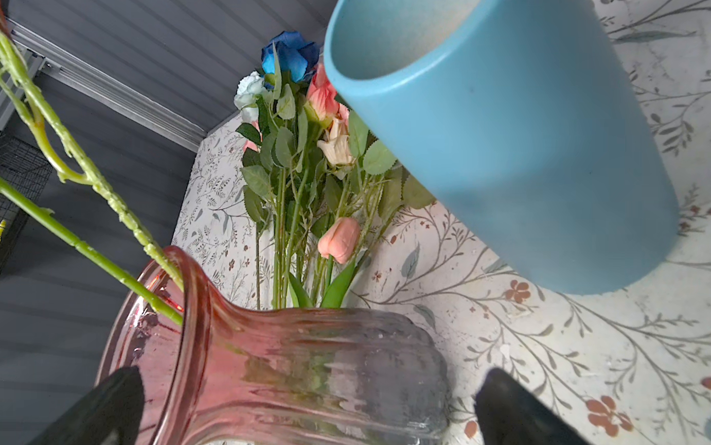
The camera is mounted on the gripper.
the empty blue cylinder vase near (502, 102) distance to camera: 4.1 inches
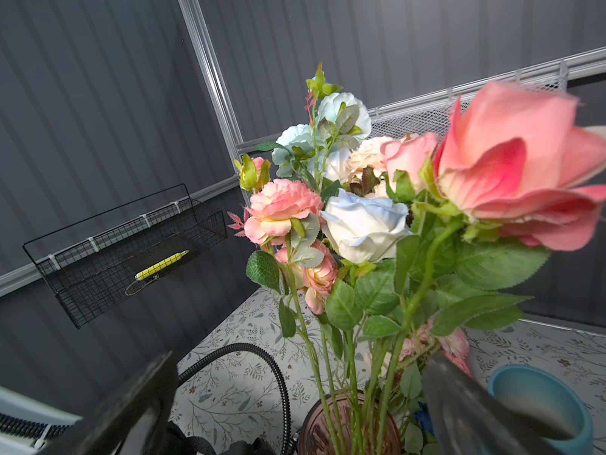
the teal-blue cup-shaped vase near (540, 397) distance to camera: 10.4 inches
